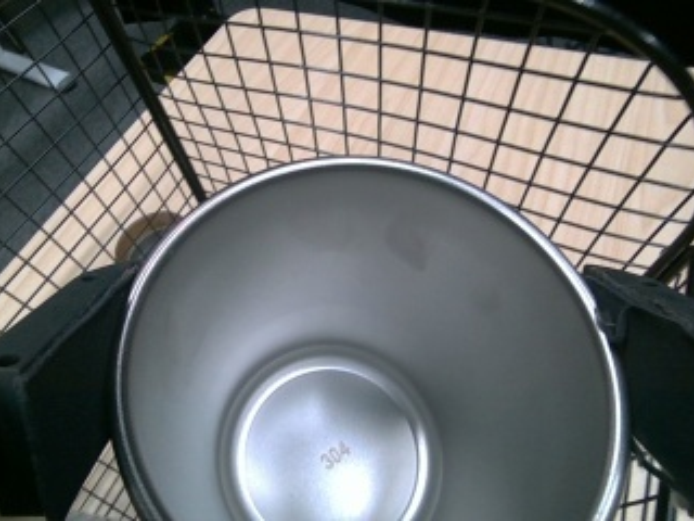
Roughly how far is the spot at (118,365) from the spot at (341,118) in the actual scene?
About 290 mm.
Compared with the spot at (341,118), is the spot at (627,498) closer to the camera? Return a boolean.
True
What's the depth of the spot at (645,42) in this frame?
About 103 mm.
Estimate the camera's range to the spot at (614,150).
About 297 mm.
